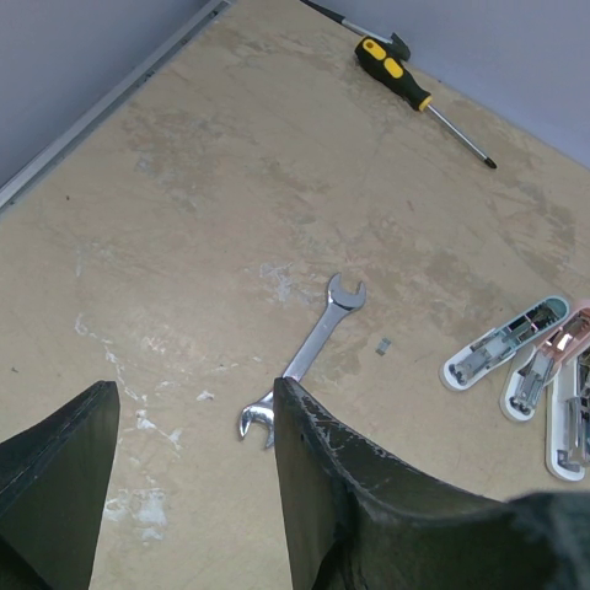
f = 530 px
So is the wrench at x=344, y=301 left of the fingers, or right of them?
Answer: Right
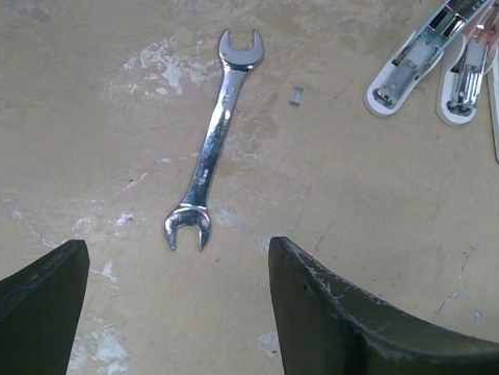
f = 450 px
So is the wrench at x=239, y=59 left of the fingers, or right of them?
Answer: Right
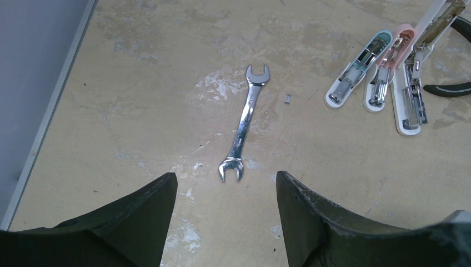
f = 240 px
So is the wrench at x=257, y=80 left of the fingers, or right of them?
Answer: Right
